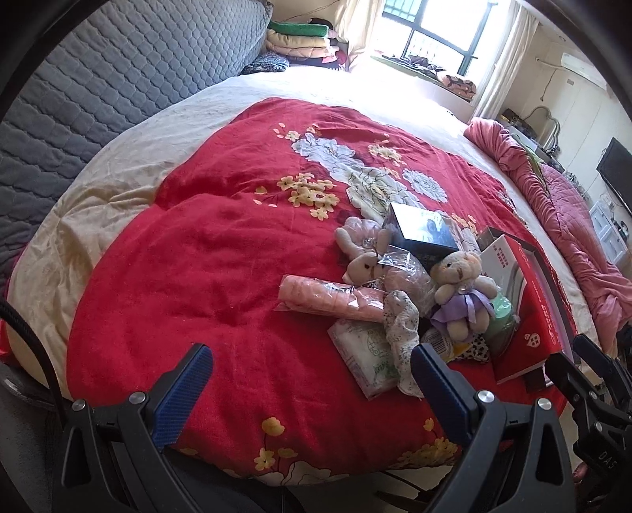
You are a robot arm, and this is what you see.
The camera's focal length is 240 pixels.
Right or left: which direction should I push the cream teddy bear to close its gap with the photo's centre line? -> left
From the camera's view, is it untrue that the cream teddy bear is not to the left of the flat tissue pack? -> no
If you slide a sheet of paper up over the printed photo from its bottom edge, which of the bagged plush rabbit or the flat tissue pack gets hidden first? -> the flat tissue pack
